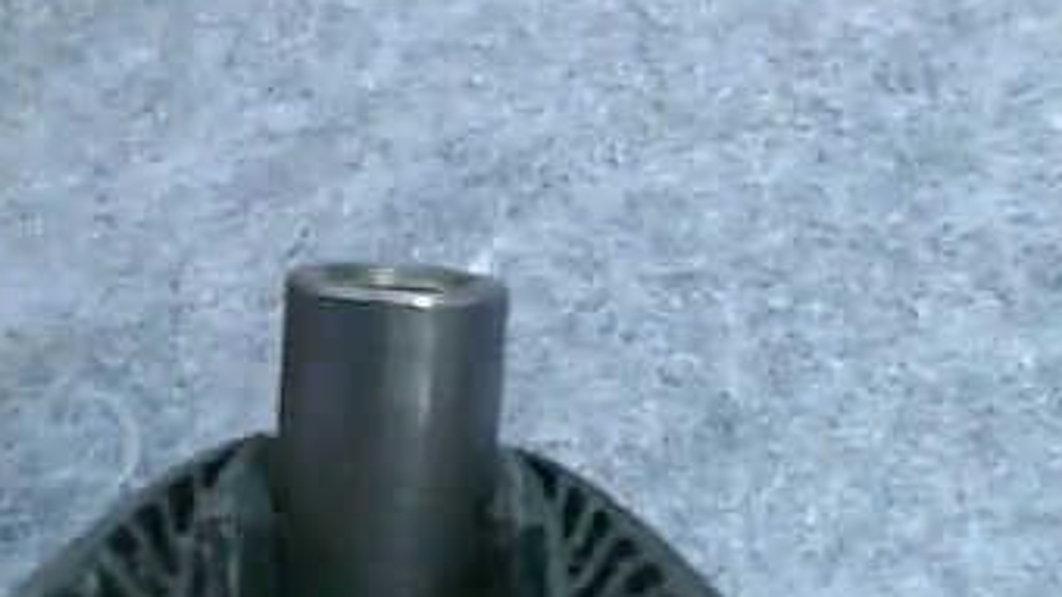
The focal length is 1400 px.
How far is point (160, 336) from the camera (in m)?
0.206
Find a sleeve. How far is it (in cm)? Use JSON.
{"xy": [388, 401], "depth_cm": 11.0}
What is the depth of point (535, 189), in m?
0.208
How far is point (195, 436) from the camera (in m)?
0.201
